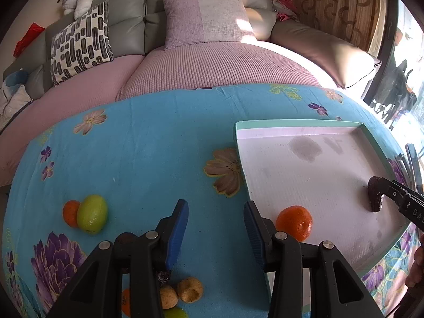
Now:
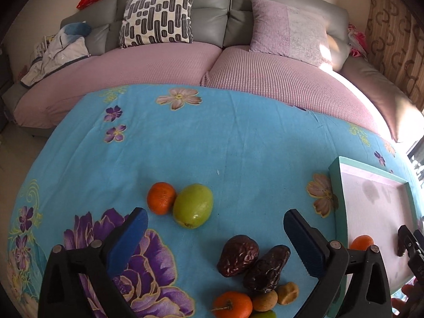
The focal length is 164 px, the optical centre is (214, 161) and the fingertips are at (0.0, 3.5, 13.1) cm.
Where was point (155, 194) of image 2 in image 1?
[65, 211]
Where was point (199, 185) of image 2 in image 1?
[92, 195]
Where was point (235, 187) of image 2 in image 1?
[127, 188]
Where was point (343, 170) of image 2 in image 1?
[245, 137]
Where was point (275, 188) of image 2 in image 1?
[164, 180]
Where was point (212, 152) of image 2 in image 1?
[109, 162]
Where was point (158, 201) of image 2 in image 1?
[67, 216]
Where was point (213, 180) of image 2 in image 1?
[110, 187]
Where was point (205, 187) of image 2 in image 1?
[96, 196]
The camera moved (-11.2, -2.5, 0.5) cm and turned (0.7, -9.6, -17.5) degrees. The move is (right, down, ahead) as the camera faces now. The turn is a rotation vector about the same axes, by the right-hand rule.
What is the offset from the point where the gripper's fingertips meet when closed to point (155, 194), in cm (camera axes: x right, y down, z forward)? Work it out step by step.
In image 1: (65, 211)
Lens distortion: too large to triangulate
Depth by eye: about 16.0 cm
Right of the camera: about -6.1 cm
Down from the camera: about 3.4 cm
Offset = (right, down, depth) - fingertips = (-6.1, 3.4, 16.0) - (0.0, 3.5, 13.1) = (-6.1, -0.1, 2.9) cm
Would the fingertips close on that exact spot? no
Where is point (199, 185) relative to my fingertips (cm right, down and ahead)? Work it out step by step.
In image 1: (92, 195)
Lens distortion: too large to triangulate
Depth by eye: about 17.4 cm
Right of the camera = (x - centre x) * depth / focal length = (199 - 214) * 17.4 / 164 = -1.6 cm
Down from the camera = (y - centre y) * depth / focal length = (185 - 161) * 17.4 / 164 = 2.5 cm
Offset = (right, down, depth) - fingertips = (-1.6, 2.5, 17.4) - (0.0, 3.5, 13.1) = (-1.6, -1.0, 4.3) cm
Would the fingertips close on that exact spot? no
